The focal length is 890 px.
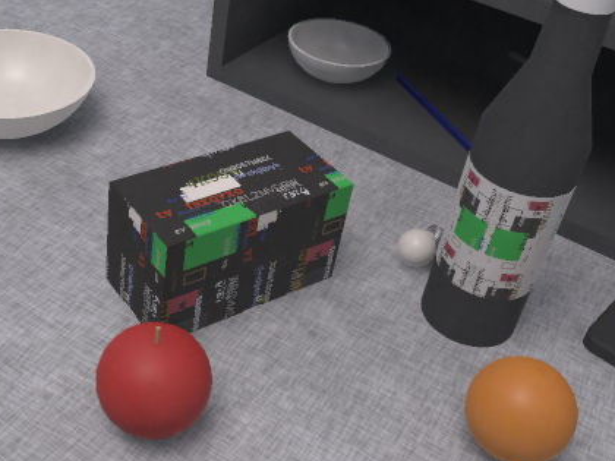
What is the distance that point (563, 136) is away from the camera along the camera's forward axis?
475 millimetres

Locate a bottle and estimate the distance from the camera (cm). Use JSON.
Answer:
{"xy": [523, 167], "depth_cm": 48.3}

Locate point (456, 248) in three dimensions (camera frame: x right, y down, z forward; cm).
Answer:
(8.6, 1.0, 53.4)

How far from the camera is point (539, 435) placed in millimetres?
461

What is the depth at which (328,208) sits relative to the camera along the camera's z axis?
543mm

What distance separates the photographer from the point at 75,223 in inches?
23.27

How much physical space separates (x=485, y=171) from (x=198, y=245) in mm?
161

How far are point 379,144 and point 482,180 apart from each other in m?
0.220

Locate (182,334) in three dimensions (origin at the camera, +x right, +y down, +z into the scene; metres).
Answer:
(-0.064, 0.053, 0.456)

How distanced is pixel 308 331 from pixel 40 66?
333 millimetres

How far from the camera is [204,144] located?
69.1cm

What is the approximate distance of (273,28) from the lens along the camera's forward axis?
812 millimetres

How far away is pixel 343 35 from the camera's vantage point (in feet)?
2.633

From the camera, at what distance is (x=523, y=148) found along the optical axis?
479 millimetres
